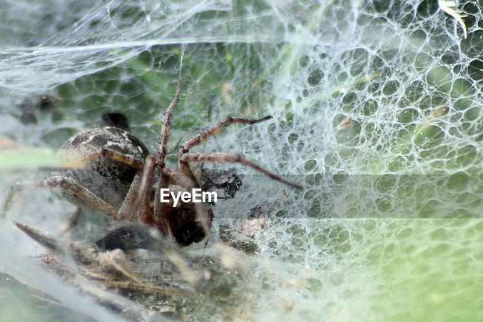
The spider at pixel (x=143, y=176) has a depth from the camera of 3 inches.
